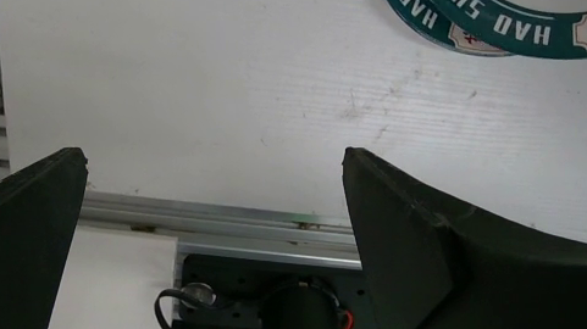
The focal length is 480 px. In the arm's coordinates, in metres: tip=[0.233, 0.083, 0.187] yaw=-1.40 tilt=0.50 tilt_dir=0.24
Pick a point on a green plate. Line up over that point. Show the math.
Green plate: pixel (522, 31)
Spot straight below the gripper: (230, 28)
Offset right in the picture ~ 0.178 m
Offset up in the picture ~ 0.004 m
Picture right, in the arm's axes = (cos(yaw), sin(yaw)) = (cos(-1.40), sin(-1.40)) = (0.170, -0.985)
Picture up, in the arm's axes = (-sin(yaw), cos(yaw)) = (0.985, 0.170)
Move = offset right * picture right + offset up * picture up = 0.178 * (0.170, -0.985) + 0.004 * (0.985, 0.170) = (0.034, -0.175) m
Target = tip + move = (0.233, 0.083) + (0.034, -0.175) = (0.267, -0.092) m
Length of the move = sqrt(0.034**2 + (-0.175)**2) = 0.178 m
Lined up before the move (within 0.02 m)? 0.178 >= 0.02, so no
